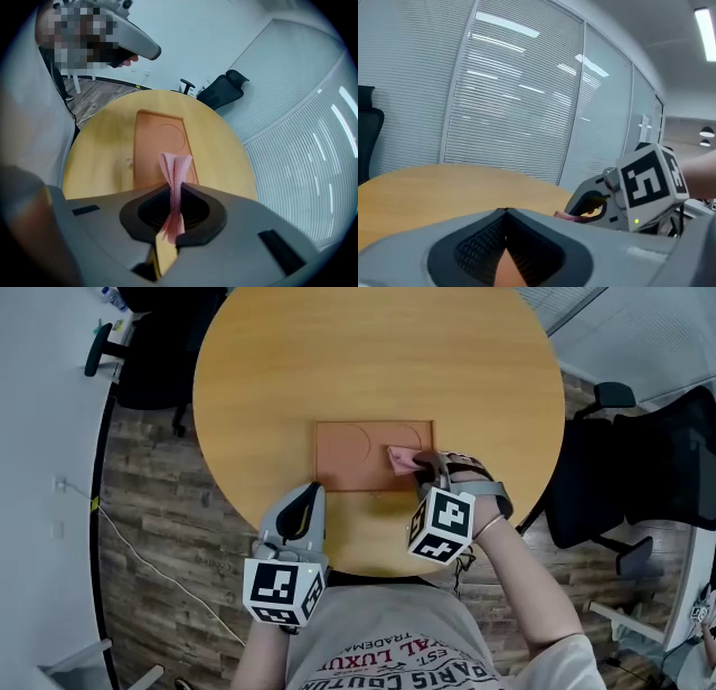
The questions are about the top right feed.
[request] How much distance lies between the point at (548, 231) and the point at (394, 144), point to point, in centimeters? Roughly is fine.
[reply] It comes to 119 cm.
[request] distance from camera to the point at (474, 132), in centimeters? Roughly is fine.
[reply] 93 cm, roughly.
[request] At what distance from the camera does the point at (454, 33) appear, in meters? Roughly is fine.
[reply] About 0.74 m.
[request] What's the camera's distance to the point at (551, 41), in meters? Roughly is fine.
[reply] 1.14 m or so.
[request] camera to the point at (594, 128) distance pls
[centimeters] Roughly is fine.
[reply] Close to 156 cm.
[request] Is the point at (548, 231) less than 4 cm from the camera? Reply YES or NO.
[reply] NO
